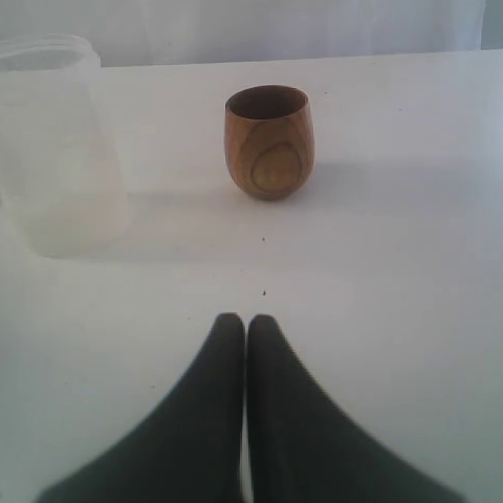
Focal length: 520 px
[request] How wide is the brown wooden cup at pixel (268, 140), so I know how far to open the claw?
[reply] Approx. 7.8 cm.
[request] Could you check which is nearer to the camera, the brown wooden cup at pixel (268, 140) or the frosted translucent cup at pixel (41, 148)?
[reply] The frosted translucent cup.
